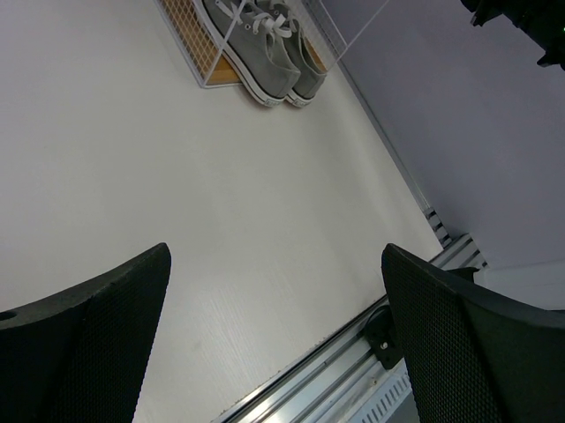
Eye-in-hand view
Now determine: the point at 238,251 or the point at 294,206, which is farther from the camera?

the point at 294,206

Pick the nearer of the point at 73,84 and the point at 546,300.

the point at 73,84

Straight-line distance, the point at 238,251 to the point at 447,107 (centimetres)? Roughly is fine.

55 cm

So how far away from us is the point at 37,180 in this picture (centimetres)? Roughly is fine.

36 cm

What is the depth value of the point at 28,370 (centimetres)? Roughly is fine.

7 cm

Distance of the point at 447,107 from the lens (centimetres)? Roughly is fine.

72 cm

